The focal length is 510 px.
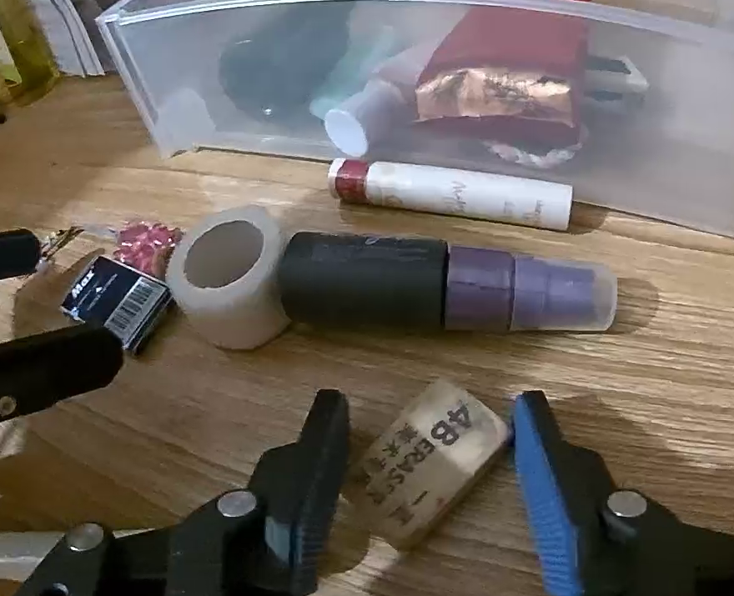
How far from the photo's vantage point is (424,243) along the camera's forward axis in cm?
13.6

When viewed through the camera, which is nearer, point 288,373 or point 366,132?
point 288,373

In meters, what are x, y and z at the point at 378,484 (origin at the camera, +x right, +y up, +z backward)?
(0.002, -0.043, -0.114)

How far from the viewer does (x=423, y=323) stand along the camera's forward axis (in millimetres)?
135

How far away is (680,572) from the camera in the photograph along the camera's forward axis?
0.055 m

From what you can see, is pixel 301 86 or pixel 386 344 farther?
pixel 301 86

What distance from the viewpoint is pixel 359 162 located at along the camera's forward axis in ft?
0.584

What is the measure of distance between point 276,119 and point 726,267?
0.172 m

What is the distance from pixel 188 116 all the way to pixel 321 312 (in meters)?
0.126

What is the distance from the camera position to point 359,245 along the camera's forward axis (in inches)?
5.44

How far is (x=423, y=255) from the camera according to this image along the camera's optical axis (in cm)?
13.3

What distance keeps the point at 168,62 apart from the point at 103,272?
86 millimetres

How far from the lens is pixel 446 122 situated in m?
0.160

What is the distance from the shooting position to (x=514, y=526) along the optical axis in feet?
0.364

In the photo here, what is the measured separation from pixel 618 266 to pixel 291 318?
10.1cm

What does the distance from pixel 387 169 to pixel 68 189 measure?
180 mm

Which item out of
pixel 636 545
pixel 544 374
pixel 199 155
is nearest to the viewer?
pixel 636 545

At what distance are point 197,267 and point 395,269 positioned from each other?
0.209ft

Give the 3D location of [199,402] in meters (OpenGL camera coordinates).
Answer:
(-0.051, -0.031, -0.149)

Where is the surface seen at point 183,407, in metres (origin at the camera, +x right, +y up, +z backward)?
(-0.056, -0.033, -0.149)

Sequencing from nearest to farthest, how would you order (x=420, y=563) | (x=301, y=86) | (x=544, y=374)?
(x=420, y=563)
(x=544, y=374)
(x=301, y=86)

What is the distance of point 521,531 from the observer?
11.0 cm
